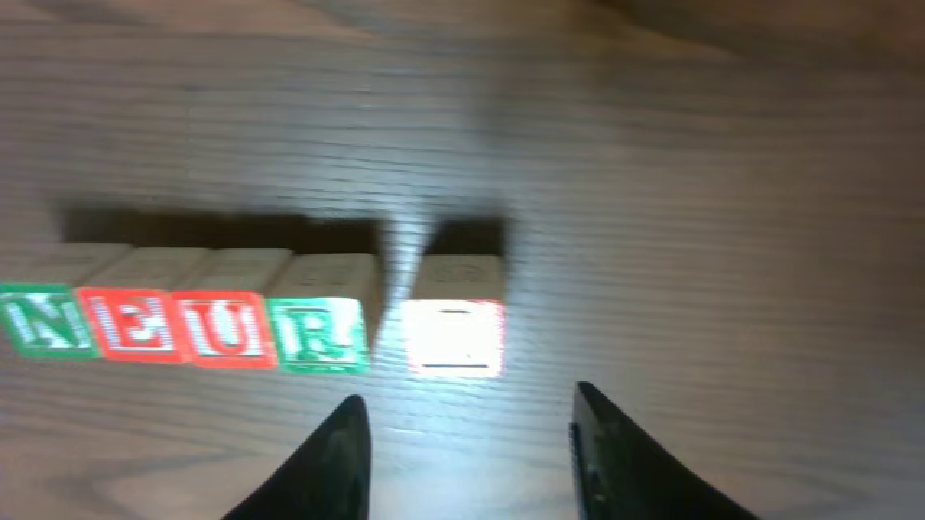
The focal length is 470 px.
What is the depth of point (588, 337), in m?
0.178
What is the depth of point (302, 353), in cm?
15.1
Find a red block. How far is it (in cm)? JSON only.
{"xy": [223, 315], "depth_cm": 14.6}
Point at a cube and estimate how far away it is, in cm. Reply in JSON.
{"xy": [39, 309], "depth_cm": 14.9}
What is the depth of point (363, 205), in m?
0.160
